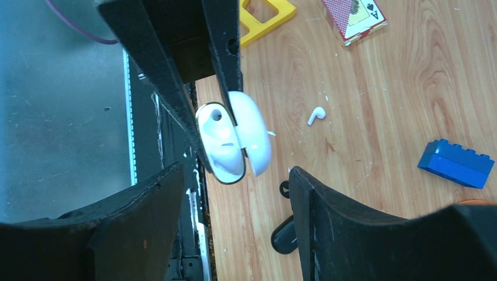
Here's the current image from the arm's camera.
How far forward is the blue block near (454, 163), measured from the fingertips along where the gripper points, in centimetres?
9.8

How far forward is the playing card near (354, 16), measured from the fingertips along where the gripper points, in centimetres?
29.6

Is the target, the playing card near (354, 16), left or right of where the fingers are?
right

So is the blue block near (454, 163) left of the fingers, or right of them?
right

